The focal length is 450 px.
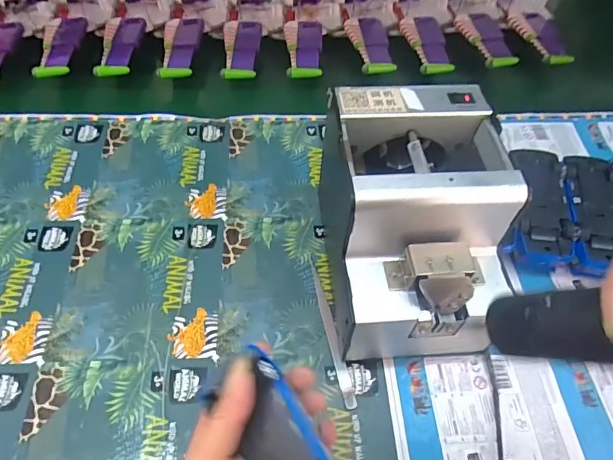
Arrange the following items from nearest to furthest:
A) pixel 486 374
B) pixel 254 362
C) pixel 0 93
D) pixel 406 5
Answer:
1. pixel 254 362
2. pixel 486 374
3. pixel 0 93
4. pixel 406 5

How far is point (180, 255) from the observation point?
0.433m

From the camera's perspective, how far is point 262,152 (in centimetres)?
51.7

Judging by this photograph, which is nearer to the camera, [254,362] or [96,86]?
[254,362]

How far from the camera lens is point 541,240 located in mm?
418

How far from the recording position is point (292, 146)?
1.719 ft

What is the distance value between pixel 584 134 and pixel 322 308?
40.7 cm

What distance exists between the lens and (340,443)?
1.125ft

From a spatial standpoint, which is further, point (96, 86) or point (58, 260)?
point (96, 86)

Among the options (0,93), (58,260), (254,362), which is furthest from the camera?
(0,93)

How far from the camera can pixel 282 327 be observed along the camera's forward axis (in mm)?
396

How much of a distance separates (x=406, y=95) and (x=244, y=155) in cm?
21.6

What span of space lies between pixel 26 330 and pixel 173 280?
0.125m

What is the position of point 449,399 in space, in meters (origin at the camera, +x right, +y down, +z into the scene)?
(0.116, 0.137, 0.368)

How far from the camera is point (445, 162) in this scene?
0.398 meters

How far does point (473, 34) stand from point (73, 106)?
55.8cm

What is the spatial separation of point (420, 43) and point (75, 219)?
489mm

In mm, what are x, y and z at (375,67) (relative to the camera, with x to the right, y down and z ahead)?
(88, -208, 583)

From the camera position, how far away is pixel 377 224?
14.16 inches

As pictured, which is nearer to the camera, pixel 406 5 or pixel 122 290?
pixel 122 290

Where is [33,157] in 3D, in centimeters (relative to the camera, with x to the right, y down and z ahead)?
(-29.6, -7.9, 49.2)

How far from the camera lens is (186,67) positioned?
1.864 ft

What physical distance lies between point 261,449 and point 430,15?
0.636m
